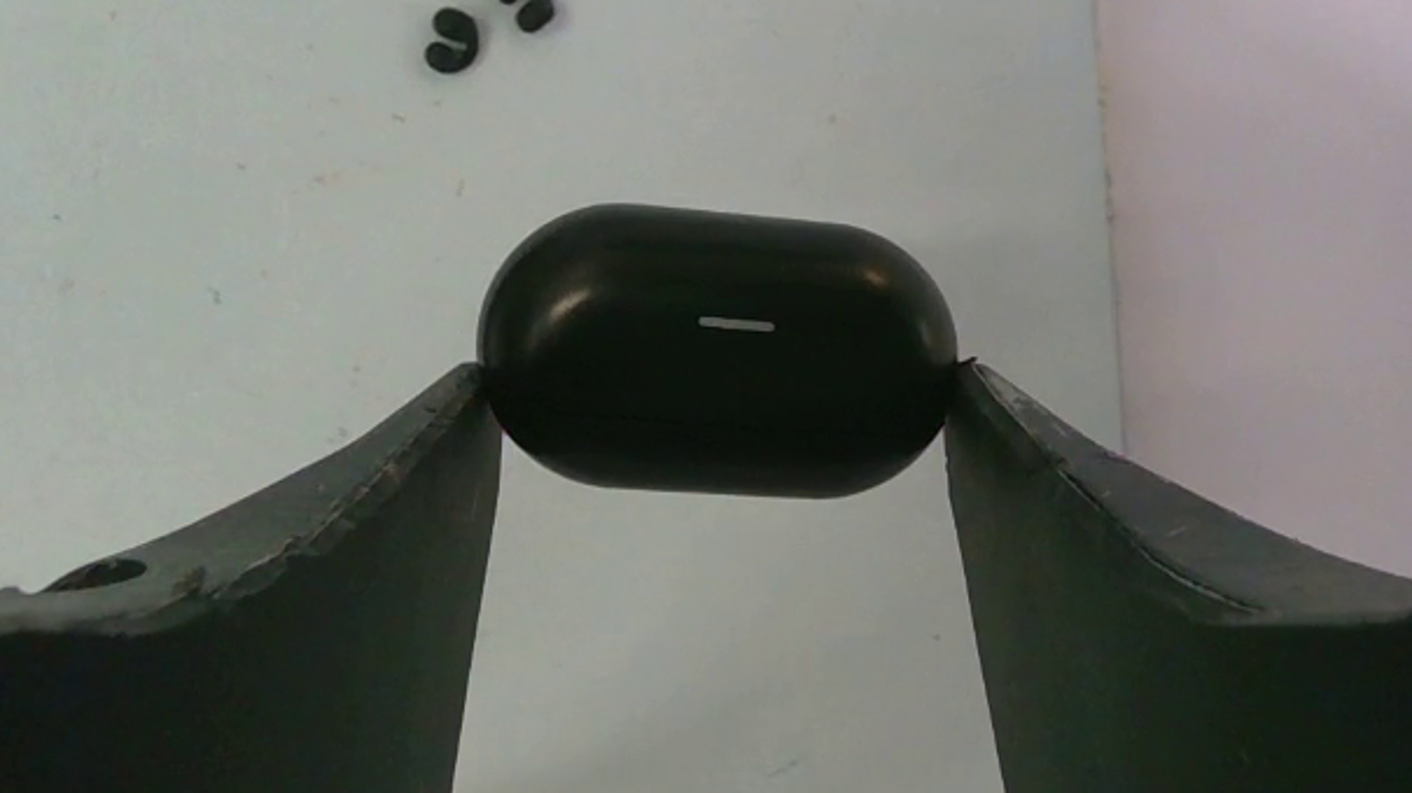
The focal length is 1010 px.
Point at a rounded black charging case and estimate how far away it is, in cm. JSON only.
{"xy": [717, 348], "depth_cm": 13.0}
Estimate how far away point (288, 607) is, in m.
0.073
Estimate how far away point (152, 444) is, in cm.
35.1
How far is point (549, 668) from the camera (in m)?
0.437
